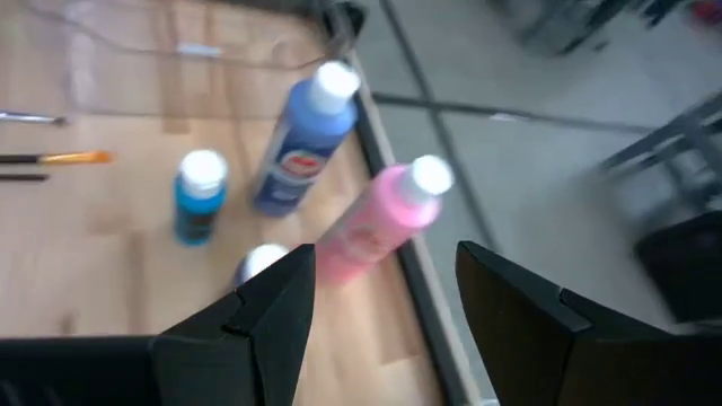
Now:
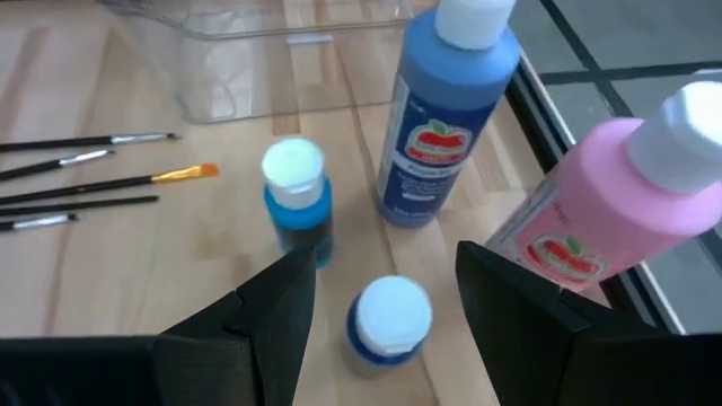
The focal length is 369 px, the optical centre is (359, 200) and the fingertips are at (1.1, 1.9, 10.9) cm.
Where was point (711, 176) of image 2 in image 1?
[428, 200]
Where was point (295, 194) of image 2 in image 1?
[203, 190]
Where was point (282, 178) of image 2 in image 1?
[197, 178]
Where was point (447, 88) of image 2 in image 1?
[311, 134]
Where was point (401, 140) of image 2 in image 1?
[277, 159]
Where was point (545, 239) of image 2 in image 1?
[359, 228]
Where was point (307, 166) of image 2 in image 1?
[216, 171]
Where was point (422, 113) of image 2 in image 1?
[294, 144]
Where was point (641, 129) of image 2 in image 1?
[402, 176]
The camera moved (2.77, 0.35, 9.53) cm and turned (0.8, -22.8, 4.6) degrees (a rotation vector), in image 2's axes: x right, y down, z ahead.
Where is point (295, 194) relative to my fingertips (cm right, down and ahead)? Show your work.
Match in image 1: (203, 190)
Lens distortion: small
Without the rotation = (203, 190) rotated by (-0.8, 22.8, -4.6) degrees = (358, 202)
Shift in x = 358 - 295 = 63 px
Pixels from centre = 358 - 359 = -1 px
Depth = (focal length * move right - pixels from centre * move ahead) / shift = (369 * 2.77 - (-1) * 9.53) / 63 = (1022.13 - (-9.53)) / 63 = 1031.66 / 63 = 16.4 cm
Right of the camera = (x - centre x) * depth / focal length = (295 - 359) * 16.4 / 369 = -2.8 cm
Down from the camera = (y - centre y) * depth / focal length = (194 - 200) * 16.4 / 369 = -0.3 cm
Offset = (right, down, depth) - fingertips = (-2.8, -0.3, 16.4) - (1.1, 1.9, 10.9) = (-3.9, -2.2, 5.5) cm
Between the fingers? no
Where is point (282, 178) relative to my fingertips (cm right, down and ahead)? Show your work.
Match in image 1: (197, 178)
Lens distortion: small
Without the rotation = (197, 178) rotated by (-0.8, 22.8, -4.6) degrees = (352, 191)
Shift in x = 352 - 282 = 70 px
Pixels from centre = 352 - 359 = -7 px
Depth = (focal length * move right - pixels from centre * move ahead) / shift = (369 * 2.77 - (-7) * 9.53) / 70 = (1022.13 - (-66.71)) / 70 = 1088.84 / 70 = 15.6 cm
Right of the camera = (x - centre x) * depth / focal length = (282 - 359) * 15.6 / 369 = -3.3 cm
Down from the camera = (y - centre y) * depth / focal length = (178 - 200) * 15.6 / 369 = -0.9 cm
Offset = (right, down, depth) - fingertips = (-3.3, -0.9, 15.6) - (1.1, 1.9, 10.9) = (-4.4, -2.8, 4.7) cm
Between the fingers? no
